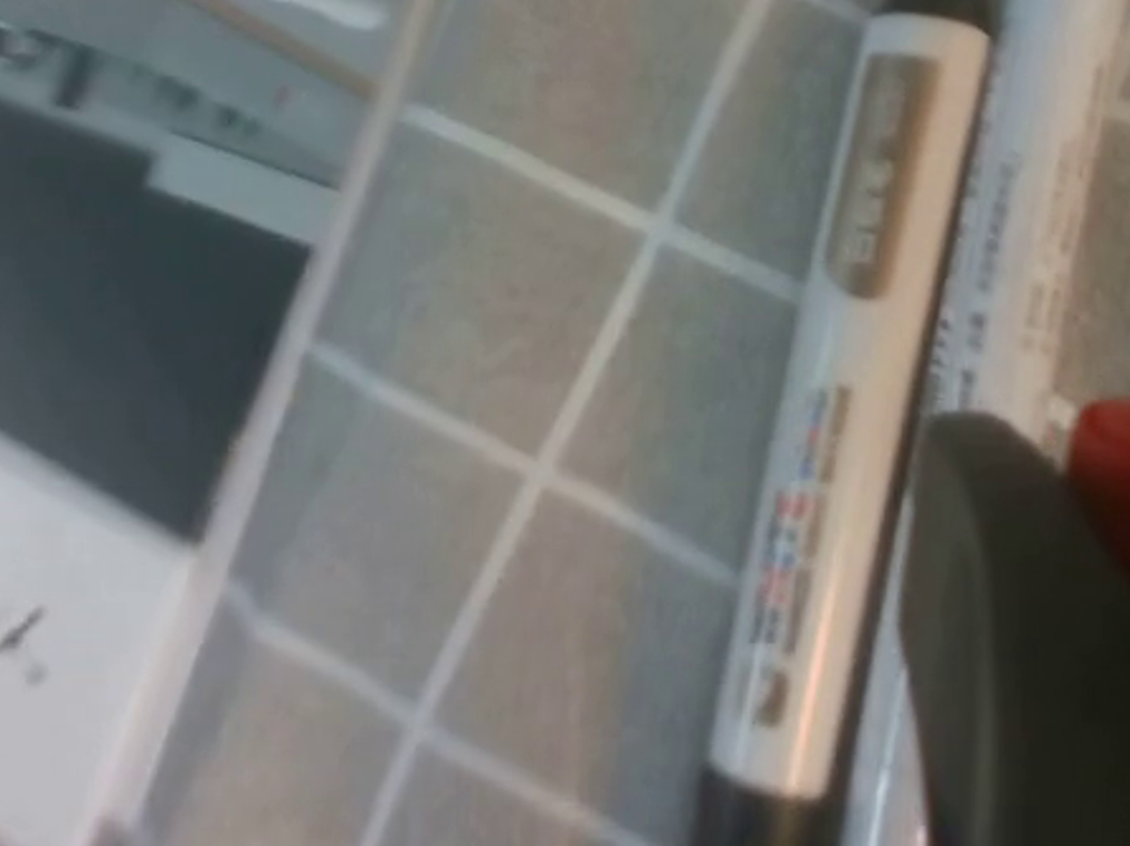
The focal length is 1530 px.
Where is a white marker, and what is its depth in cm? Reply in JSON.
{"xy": [806, 599], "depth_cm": 19.4}
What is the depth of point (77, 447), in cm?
24.4
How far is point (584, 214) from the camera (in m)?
0.221
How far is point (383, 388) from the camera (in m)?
0.227
